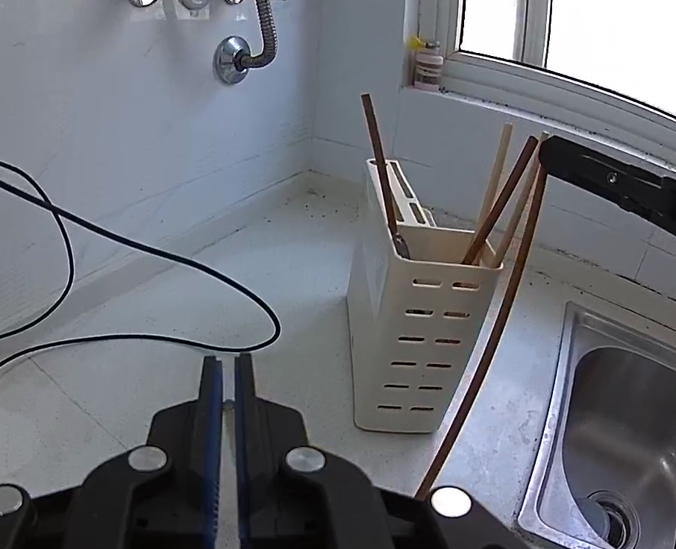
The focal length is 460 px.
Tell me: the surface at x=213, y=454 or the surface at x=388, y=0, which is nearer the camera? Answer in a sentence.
Out of the surface at x=213, y=454 and the surface at x=388, y=0, closest to the camera is the surface at x=213, y=454.
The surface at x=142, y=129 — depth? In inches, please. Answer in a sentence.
The surface at x=142, y=129 sits 17.7in from the camera.
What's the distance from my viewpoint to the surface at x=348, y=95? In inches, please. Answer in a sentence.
The surface at x=348, y=95 has a depth from the camera of 28.1in.
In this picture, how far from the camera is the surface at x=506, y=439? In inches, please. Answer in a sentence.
The surface at x=506, y=439 appears at a camera distance of 15.2in.
